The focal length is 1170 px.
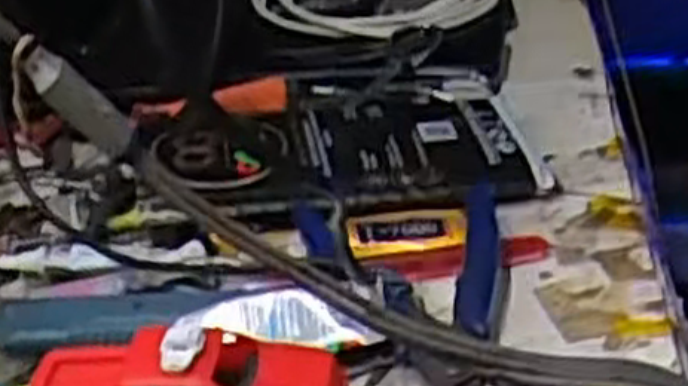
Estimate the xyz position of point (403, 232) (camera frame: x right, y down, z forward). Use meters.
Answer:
(0.023, 0.015, 0.448)

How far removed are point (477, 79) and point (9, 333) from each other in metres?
0.261

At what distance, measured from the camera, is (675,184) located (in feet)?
3.879

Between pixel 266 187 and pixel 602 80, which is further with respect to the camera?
pixel 602 80

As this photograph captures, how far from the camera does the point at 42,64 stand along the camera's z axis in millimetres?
277

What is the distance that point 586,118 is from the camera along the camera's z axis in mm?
542

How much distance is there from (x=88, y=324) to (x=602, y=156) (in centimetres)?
22.9

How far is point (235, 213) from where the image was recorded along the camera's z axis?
46.6 cm

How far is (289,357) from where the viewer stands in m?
0.356

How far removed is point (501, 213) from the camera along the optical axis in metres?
0.467

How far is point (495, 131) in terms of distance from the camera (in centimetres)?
50.4

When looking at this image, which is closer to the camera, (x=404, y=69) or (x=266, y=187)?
(x=266, y=187)

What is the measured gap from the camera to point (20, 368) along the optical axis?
1.334 ft

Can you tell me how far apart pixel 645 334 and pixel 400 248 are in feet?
0.327

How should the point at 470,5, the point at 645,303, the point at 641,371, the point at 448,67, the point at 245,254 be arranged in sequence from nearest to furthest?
1. the point at 641,371
2. the point at 645,303
3. the point at 245,254
4. the point at 448,67
5. the point at 470,5

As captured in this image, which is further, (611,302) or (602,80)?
(602,80)

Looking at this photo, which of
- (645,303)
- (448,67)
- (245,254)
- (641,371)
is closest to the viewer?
(641,371)

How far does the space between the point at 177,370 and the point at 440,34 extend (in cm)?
33.1

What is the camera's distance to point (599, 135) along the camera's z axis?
0.526 metres

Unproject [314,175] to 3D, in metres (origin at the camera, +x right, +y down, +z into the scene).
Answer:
(-0.012, -0.007, 0.472)

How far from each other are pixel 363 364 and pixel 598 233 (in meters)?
0.120

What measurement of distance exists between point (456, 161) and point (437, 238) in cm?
5.3

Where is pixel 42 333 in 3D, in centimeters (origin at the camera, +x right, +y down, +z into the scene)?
(-10.4, 4.8, 40.6)
